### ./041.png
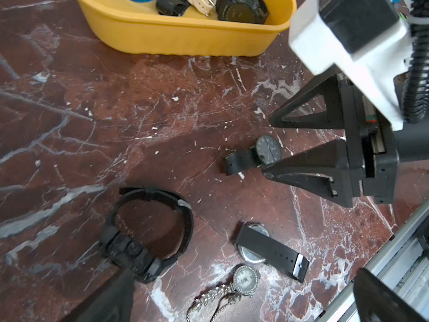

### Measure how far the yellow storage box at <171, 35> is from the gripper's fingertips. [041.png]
22.6 cm

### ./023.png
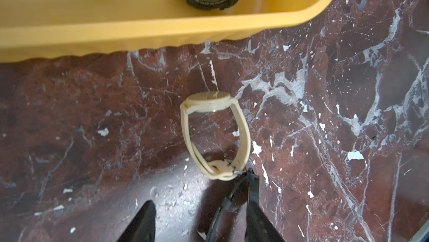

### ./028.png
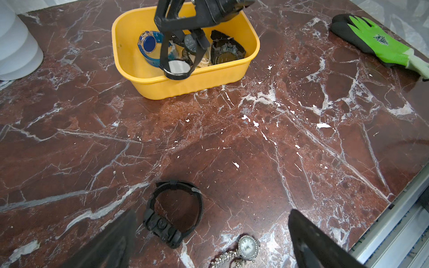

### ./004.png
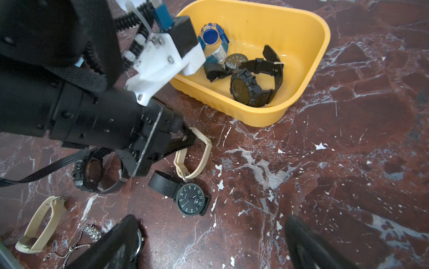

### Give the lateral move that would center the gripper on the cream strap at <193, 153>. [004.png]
2.8 cm left

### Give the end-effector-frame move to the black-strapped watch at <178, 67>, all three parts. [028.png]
5.2 cm left, 6.9 cm up and 17.5 cm forward

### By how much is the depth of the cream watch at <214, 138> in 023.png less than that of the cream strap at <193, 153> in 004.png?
8.9 cm

